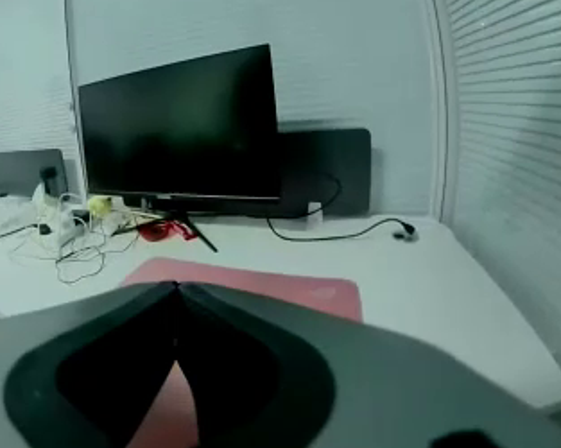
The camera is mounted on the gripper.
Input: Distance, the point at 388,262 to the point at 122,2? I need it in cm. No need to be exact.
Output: ~111 cm
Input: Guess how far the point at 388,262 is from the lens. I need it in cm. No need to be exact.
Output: ~62 cm
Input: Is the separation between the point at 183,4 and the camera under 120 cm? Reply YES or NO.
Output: YES
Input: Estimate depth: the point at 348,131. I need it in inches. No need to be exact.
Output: ~28 in
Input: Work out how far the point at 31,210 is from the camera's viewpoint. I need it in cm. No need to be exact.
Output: ~71 cm
